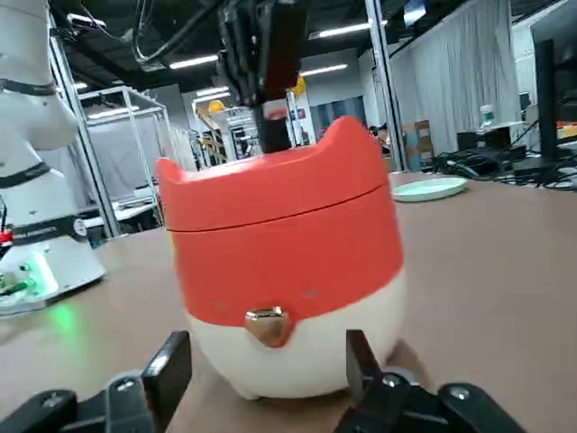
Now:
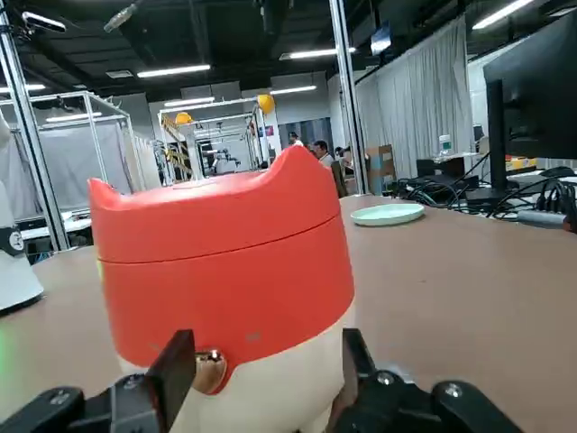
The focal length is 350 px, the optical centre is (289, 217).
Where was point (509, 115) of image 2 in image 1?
[561, 77]
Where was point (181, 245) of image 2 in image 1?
[246, 212]
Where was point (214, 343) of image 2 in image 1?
[277, 300]
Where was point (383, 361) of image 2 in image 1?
[432, 326]
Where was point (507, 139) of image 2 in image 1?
[558, 104]
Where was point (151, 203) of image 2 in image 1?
[218, 175]
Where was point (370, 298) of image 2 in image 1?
[415, 269]
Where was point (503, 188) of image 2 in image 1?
[554, 156]
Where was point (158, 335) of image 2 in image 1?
[227, 295]
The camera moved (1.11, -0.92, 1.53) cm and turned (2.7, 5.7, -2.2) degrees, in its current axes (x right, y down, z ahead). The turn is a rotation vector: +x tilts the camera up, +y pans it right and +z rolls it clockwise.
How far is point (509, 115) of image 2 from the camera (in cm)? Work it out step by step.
In image 1: (561, 77)
Lens distortion: small
Without the rotation = (561, 77) rotated by (-2.7, -5.7, 2.2) degrees = (510, 113)
Shift in y = 113 - 115 = -2 px, too small to triangulate
Depth ~ 102.9 cm
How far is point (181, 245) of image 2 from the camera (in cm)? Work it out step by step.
In image 1: (246, 212)
Lens distortion: small
Without the rotation = (246, 212) rotated by (-2.7, -5.7, 2.2) degrees = (210, 226)
Shift in x = 210 - 181 = 29 px
Pixels from centre = 210 - 289 = -79 px
Depth = (focal length * move right - pixels from centre * move ahead) / shift = (350 * 1.11 - (-79) * 1.53) / 29 = (388.5 - (-120.87)) / 29 = 509.37 / 29 = 17.6 cm
